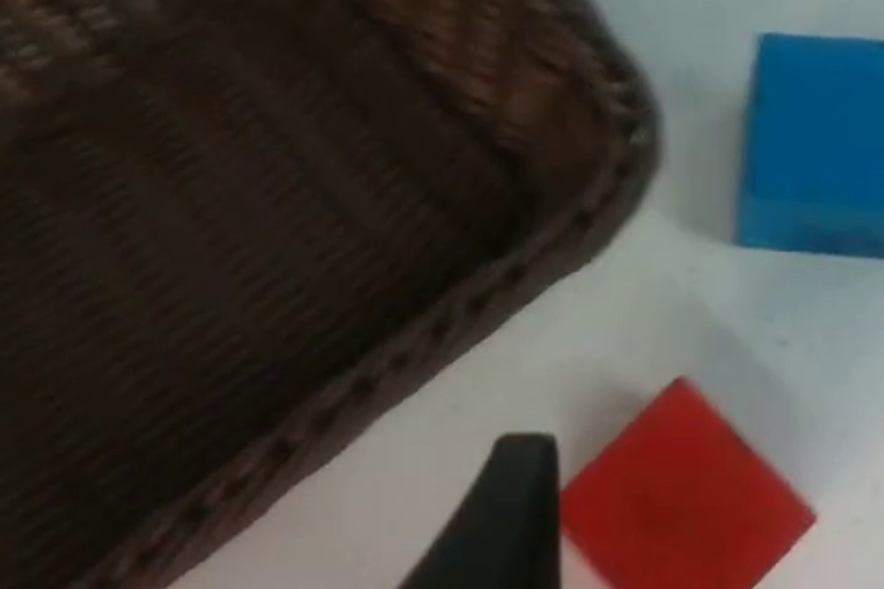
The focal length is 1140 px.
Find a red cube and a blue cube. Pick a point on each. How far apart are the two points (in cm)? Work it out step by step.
Red cube: pixel (679, 513), depth: about 27.9 cm
Blue cube: pixel (836, 159), depth: about 30.6 cm
Gap across the image: about 9.8 cm
Depth gap = 30.6 - 27.9 = 2.7 cm
Total distance = sqrt(gap across the image^2 + depth gap^2) = sqrt(9.8^2 + 2.7^2) = 10.2 cm
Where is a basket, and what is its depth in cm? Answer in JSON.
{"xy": [310, 122], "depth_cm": 36.1}
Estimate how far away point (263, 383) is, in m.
0.332
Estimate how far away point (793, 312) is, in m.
0.341
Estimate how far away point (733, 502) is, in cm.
27.9
